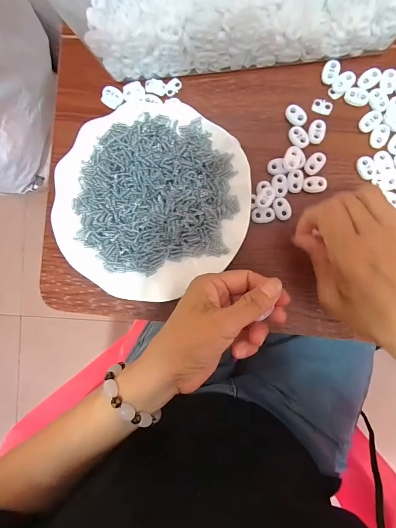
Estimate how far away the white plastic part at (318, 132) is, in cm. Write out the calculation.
Edges: (317, 119), (316, 145)
True size ~ 2.5 cm
Size in the image = sqrt((317 - 316)**2 + (145 - 119)**2) = 26 px
Focal length ~ 300 px
Distance from the camera = focal length * true size / size in the image = 300 * 2.5 / 26 = 28.8 cm
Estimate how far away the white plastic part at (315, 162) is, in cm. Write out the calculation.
Edges: (322, 153), (306, 174)
True size ~ 2.6 cm
Size in the image = sqrt((322 - 306)**2 + (174 - 153)**2) = 26 px
Distance from the camera = focal length * true size / size in the image = 300 * 2.6 / 26 = 30.0 cm
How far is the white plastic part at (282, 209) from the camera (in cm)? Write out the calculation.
Edges: (282, 197), (282, 221)
True size ~ 2.3 cm
Size in the image = 221 - 197 = 24 px
Distance from the camera = focal length * true size / size in the image = 300 * 2.3 / 24 = 28.8 cm
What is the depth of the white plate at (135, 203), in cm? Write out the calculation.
Edges: (150, 102), (150, 302)
True size ~ 19.3 cm
Size in the image = 302 - 102 = 200 px
Distance from the camera = focal length * true size / size in the image = 300 * 19.3 / 200 = 28.9 cm
